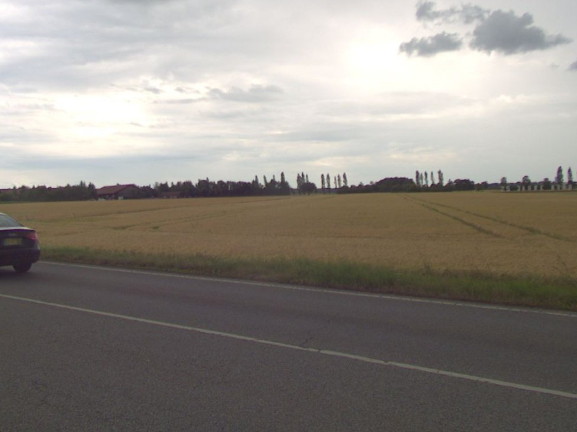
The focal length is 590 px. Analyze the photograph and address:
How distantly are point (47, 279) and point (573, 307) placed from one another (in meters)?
9.55

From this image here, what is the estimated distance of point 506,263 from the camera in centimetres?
1506

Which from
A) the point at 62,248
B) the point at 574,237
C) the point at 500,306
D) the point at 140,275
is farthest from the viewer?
the point at 574,237

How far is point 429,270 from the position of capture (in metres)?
13.9

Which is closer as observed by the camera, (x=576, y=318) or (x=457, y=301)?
(x=576, y=318)

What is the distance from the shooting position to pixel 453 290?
1012cm

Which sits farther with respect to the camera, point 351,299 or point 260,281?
point 260,281

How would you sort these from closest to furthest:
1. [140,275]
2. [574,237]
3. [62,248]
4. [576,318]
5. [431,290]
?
[576,318] < [431,290] < [62,248] < [140,275] < [574,237]

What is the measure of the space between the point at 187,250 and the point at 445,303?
12.1 m

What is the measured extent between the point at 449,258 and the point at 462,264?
1267 mm

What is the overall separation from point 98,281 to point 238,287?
3.14 metres

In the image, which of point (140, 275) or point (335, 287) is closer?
point (335, 287)

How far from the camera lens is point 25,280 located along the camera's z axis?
11.8 meters

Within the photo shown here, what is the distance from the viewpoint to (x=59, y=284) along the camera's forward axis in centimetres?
1118

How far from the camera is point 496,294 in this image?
975 cm

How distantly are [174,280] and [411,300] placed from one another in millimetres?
4799

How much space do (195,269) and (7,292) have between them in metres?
4.28

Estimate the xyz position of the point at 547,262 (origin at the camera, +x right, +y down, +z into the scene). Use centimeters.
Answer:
(589, 103, 1467)

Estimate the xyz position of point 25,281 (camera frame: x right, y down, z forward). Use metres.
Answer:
(-5.45, 1.34, 11.58)

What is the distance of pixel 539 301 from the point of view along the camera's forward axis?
30.1 feet

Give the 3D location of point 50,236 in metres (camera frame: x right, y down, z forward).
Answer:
(-4.59, 0.40, 10.83)

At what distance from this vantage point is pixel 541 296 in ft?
30.8

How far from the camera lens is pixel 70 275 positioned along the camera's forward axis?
1255 cm
